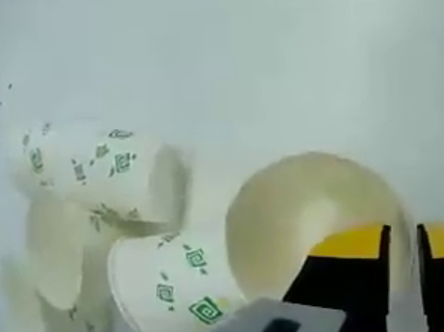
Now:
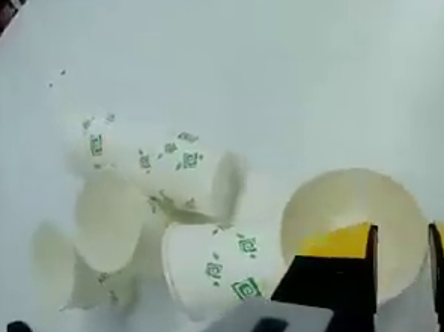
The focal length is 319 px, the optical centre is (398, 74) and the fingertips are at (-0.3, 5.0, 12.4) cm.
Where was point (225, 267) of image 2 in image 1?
[176, 287]
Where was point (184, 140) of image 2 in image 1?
[116, 138]
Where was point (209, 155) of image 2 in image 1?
[143, 153]
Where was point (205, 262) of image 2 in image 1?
[155, 283]
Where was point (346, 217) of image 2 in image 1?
[309, 211]
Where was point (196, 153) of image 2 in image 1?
[128, 154]
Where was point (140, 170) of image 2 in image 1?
[77, 182]
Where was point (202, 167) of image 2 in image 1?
[136, 169]
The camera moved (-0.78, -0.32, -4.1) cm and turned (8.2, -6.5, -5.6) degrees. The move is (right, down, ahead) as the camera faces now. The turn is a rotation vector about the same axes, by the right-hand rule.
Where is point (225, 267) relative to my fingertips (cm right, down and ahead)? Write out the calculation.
Match in image 1: (176, 287)
Lens distortion: too large to triangulate
Estimated depth ≈ 13.8 cm
Right of the camera ≈ -9.9 cm
Down from the camera ≈ 11.0 cm
Offset = (right, down, depth) - fingertips = (-9.9, 11.0, 13.8) - (-0.3, 5.0, 12.4) = (-9.6, 6.0, 1.4) cm
Would the fingertips close on that exact spot? no
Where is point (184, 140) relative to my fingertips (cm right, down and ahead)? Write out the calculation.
Match in image 1: (116, 138)
Lens distortion: too large to triangulate
Estimated depth ≈ 19.1 cm
Right of the camera ≈ -15.6 cm
Down from the camera ≈ 4.8 cm
Offset = (right, down, depth) - fingertips = (-15.6, 4.8, 19.1) - (-0.3, 5.0, 12.4) = (-15.3, -0.2, 6.7) cm
Would the fingertips close on that exact spot? no
